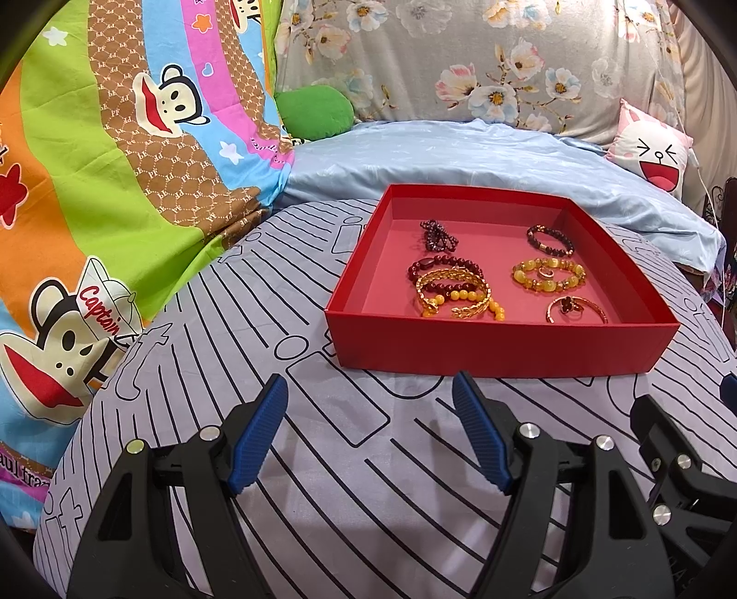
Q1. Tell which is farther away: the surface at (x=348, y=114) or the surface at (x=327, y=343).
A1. The surface at (x=348, y=114).

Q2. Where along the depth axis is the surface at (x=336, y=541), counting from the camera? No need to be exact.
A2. 10 cm.

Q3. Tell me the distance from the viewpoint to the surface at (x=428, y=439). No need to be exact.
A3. 14 cm.

